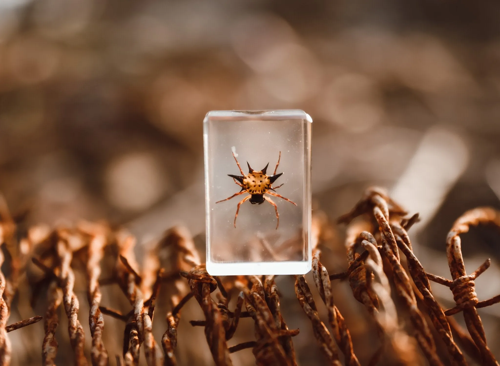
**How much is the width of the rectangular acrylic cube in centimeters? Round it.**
about 3 cm

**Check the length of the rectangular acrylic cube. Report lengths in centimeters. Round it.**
about 4 cm

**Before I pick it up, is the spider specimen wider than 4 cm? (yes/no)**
no

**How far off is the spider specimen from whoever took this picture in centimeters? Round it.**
about 13 cm

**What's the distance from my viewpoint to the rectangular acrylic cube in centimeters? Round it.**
about 13 cm

